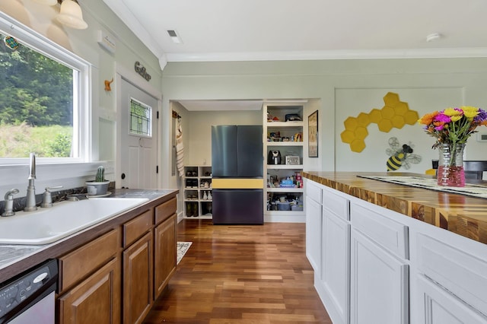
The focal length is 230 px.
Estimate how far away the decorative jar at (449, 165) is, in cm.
110.0
